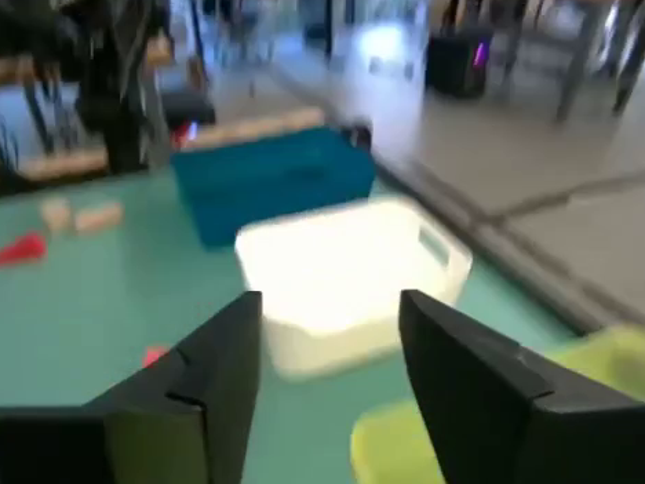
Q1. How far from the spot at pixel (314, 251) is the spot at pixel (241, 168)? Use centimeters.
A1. 12.9

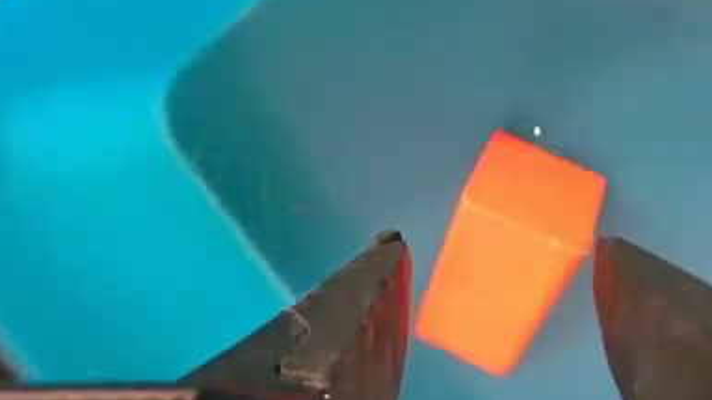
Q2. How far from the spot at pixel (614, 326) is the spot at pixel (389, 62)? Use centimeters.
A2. 9.2

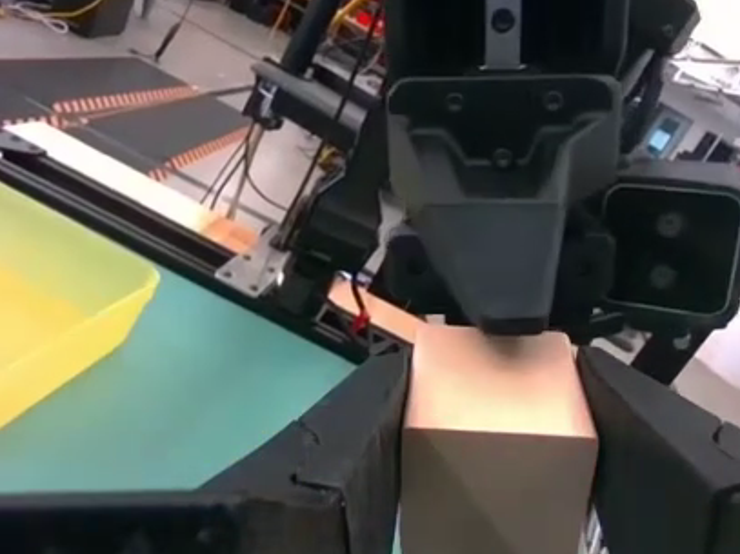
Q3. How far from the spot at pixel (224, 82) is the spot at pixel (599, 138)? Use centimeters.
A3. 458.9

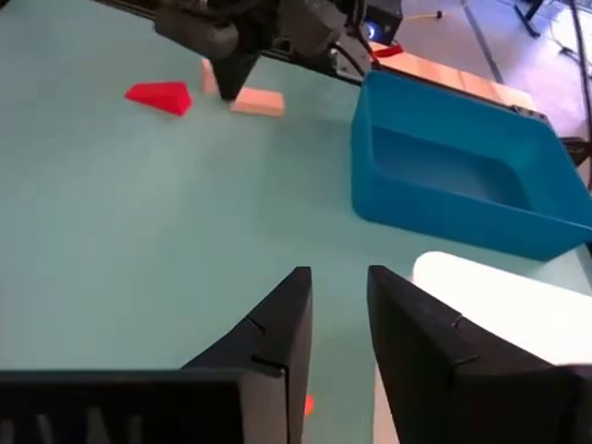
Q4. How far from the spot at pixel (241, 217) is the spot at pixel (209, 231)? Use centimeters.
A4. 3.2

